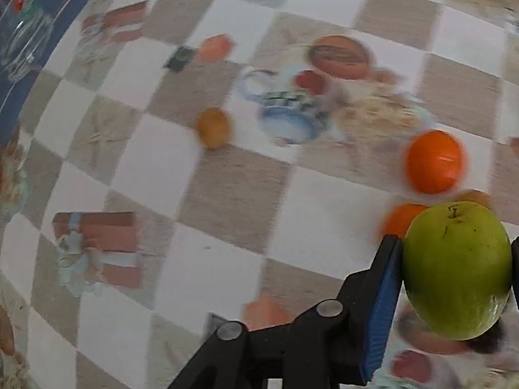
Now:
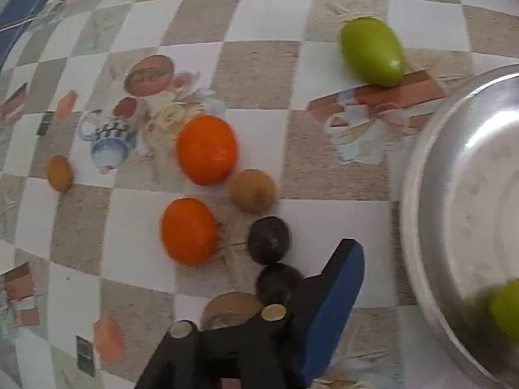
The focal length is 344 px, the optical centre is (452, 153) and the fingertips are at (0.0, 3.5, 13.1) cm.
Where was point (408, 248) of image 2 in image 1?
out of view
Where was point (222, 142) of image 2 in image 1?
[455, 160]
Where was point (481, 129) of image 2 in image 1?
out of view
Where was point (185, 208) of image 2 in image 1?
[427, 216]
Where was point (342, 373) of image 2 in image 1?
[513, 364]
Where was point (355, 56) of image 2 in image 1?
out of view
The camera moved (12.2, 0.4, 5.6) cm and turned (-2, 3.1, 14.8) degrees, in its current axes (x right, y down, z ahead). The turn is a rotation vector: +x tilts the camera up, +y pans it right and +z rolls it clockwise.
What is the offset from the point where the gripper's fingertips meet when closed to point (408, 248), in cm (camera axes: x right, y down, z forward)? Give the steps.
In image 1: out of view, so can't triangulate
Depth ≈ 16.0 cm
Right of the camera ≈ -2.1 cm
Down from the camera ≈ 4.6 cm
From the fingertips = (right, down, depth) − fingertips = (-2.1, 4.6, 16.0) − (0.0, 3.5, 13.1) = (-2.1, 1.1, 2.9) cm
If I closed now, would that point be between the fingertips? no
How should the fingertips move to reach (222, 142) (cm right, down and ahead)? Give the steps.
In image 1: (455, 160)
Lens distortion: too large to triangulate
Depth ≈ 16.0 cm
Right of the camera ≈ -12.8 cm
Down from the camera ≈ -0.6 cm
From the fingertips = (right, down, depth) − fingertips = (-12.8, -0.6, 16.0) − (0.0, 3.5, 13.1) = (-12.8, -4.1, 2.9) cm
If I closed now, would that point be between the fingertips? no
